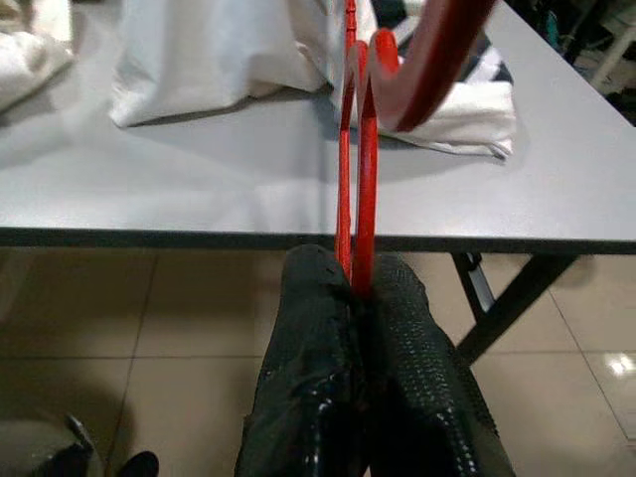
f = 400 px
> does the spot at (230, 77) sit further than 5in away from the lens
yes
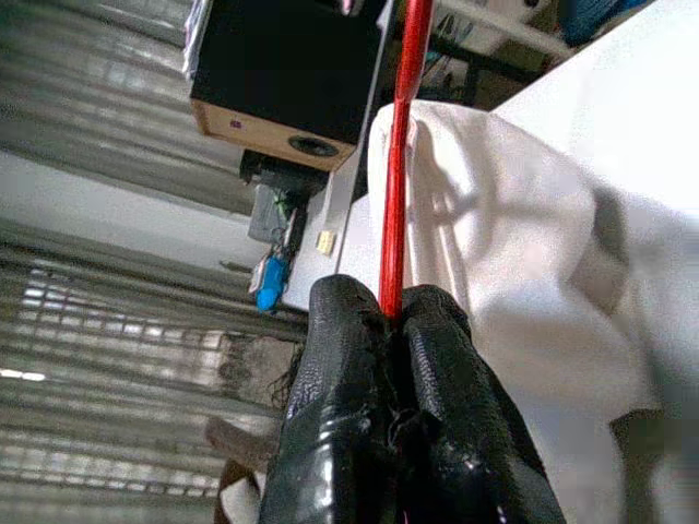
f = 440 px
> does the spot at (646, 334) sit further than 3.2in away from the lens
yes
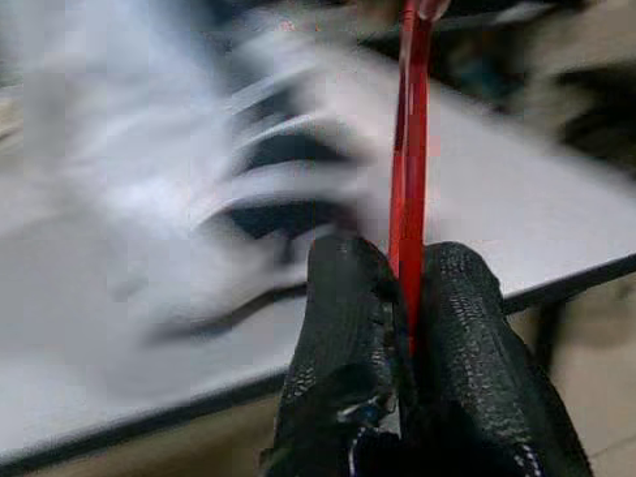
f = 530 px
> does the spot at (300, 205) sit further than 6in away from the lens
yes
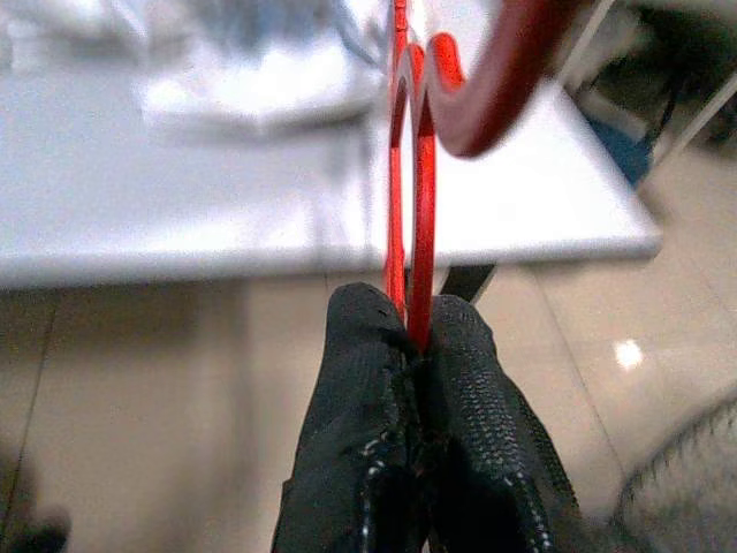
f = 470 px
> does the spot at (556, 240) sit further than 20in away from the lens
no
